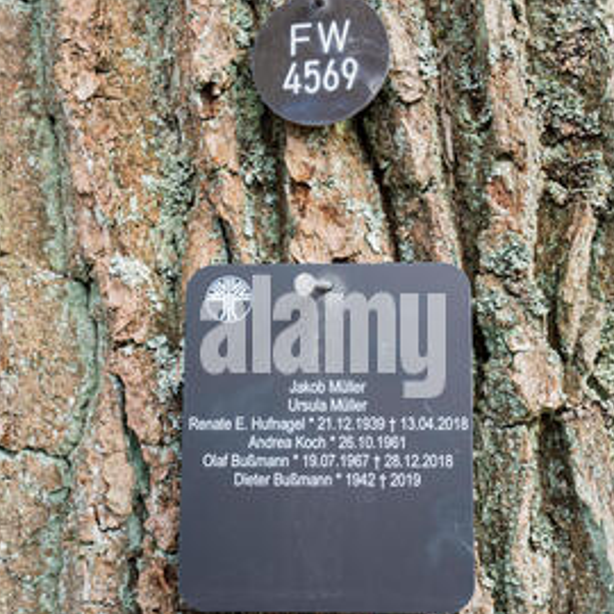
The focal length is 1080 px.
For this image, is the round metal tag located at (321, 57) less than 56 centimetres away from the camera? Yes.
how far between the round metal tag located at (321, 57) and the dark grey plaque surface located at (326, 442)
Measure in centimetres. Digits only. 13
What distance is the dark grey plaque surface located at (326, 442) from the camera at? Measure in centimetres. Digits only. 36
